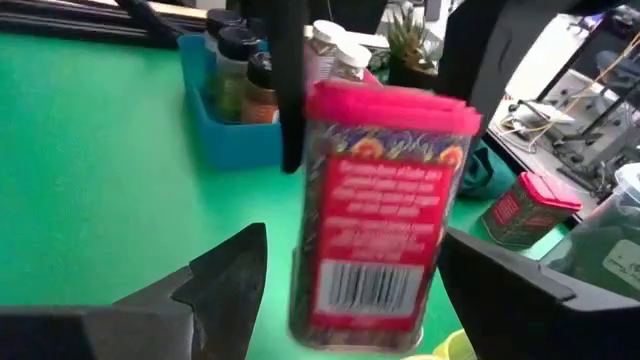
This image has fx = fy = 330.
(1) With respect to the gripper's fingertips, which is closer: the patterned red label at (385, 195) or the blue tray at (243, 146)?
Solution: The patterned red label.
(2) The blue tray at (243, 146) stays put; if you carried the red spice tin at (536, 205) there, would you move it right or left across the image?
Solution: Left.
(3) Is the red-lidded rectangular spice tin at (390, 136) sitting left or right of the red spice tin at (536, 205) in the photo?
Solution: Left.
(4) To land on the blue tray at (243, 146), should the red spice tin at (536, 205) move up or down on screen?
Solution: Up.
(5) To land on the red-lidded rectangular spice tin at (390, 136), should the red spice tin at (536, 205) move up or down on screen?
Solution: Up.
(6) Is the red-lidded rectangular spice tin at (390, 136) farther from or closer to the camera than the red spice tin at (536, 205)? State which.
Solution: Closer.
